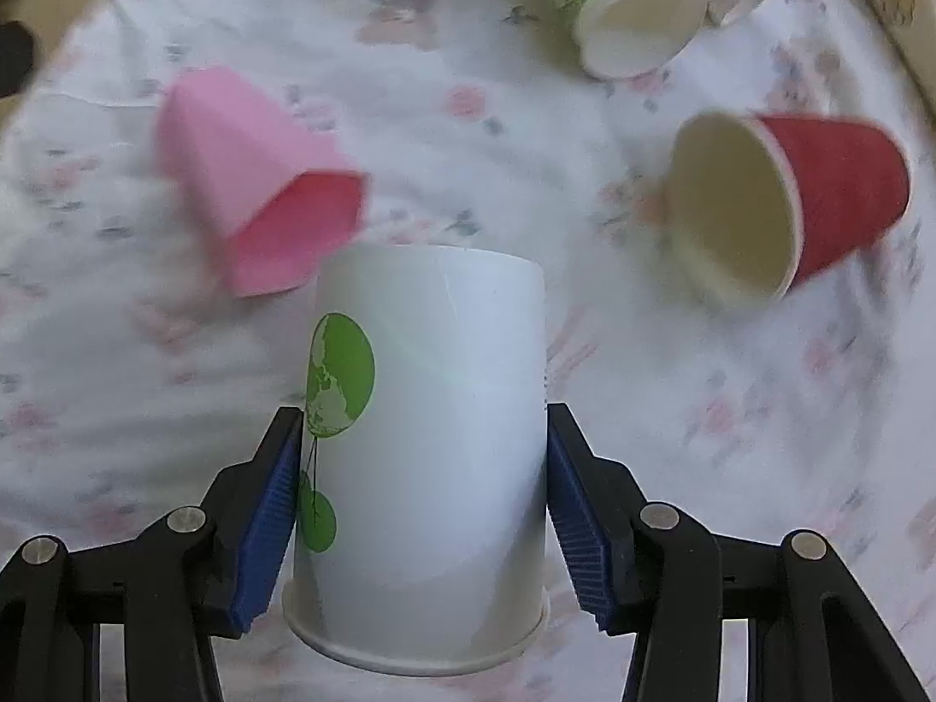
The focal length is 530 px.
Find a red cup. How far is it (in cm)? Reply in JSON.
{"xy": [768, 199], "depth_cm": 16.3}
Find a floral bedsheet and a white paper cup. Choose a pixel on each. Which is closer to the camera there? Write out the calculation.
Floral bedsheet: at (80, 377), depth: about 21.7 cm
White paper cup: at (417, 566), depth: about 8.6 cm
Comparison: 8.6 < 21.7
Closer: white paper cup
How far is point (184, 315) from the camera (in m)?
0.227
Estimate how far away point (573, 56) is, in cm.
25.3
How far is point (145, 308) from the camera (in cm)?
22.7
